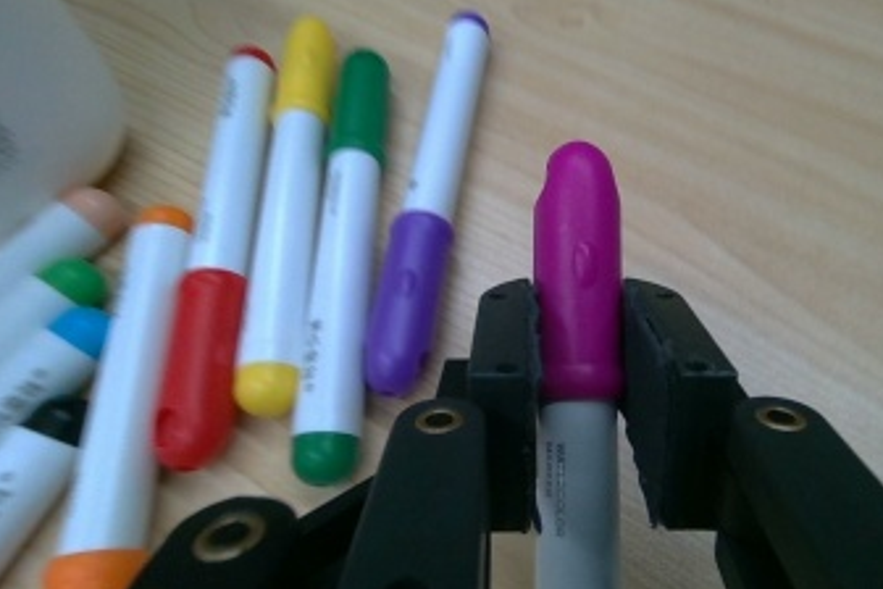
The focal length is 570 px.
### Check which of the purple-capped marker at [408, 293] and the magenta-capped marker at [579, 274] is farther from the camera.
The purple-capped marker, by depth.

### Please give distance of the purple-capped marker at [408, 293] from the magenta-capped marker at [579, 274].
About 5.3 cm, straight-line.

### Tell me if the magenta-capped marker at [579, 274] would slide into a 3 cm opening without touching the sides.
yes

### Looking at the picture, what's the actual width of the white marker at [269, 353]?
It's about 1.3 cm across.

